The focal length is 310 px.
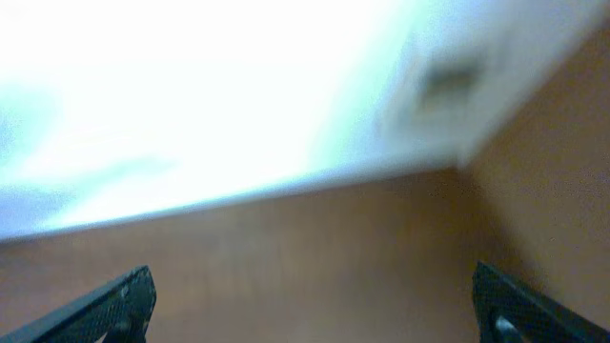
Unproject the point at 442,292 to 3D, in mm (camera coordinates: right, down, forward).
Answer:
(201, 176, 440)

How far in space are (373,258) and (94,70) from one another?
401mm

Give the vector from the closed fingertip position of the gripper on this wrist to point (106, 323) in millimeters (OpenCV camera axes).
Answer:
(-46, 1, -22)

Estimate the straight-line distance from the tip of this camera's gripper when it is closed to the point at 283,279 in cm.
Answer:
34.6

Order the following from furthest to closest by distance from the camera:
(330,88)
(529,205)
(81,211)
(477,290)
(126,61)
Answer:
(529,205)
(81,211)
(330,88)
(126,61)
(477,290)

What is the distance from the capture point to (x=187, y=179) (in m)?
0.417

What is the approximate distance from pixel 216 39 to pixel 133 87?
0.087m

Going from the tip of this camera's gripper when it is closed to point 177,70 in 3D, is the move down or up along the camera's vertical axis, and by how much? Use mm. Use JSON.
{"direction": "up", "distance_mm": 122}

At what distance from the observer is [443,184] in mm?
540

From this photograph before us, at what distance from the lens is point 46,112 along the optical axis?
0.267 meters

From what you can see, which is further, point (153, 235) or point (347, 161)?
point (347, 161)

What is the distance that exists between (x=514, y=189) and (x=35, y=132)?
633mm

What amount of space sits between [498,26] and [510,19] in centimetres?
1.2

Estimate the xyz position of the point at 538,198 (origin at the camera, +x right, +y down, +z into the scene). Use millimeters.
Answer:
(359, 43, 464)

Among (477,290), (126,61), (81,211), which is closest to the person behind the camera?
(477,290)

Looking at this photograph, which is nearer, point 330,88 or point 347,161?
point 330,88

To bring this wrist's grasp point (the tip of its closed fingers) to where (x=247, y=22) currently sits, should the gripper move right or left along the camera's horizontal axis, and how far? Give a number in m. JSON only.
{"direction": "left", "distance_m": 0.044}

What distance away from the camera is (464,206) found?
0.522 m

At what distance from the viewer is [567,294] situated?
1.459 feet

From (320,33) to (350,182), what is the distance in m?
0.285

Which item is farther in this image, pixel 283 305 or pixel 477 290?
pixel 283 305

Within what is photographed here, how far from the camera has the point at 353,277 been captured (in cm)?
43.4

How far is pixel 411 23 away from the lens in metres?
0.297

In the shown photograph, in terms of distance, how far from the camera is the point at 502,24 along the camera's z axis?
12.97 inches

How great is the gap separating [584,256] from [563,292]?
7.0cm

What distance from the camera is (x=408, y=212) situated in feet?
1.642

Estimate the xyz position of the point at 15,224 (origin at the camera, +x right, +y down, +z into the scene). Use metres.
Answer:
(-0.364, 0.069, 0.390)
